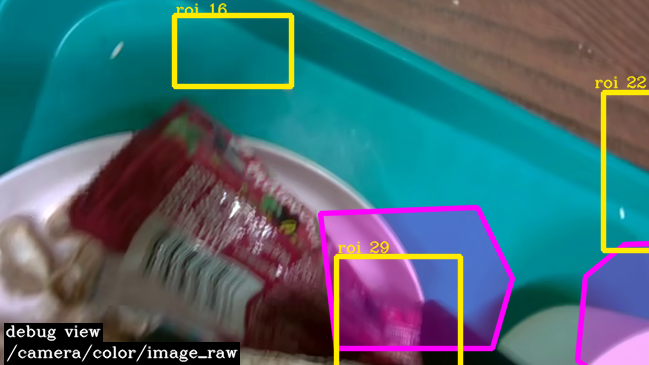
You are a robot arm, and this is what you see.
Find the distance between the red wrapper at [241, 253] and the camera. about 8.0 cm
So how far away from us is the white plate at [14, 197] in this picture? about 11.1 cm
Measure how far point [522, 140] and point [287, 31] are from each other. about 11.4 cm
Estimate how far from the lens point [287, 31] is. about 13.4 cm
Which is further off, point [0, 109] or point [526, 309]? point [526, 309]
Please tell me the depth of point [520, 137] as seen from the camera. about 16.1 cm
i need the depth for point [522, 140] about 16.3 cm
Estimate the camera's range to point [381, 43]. about 13.6 cm
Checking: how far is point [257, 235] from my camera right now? about 8.3 cm
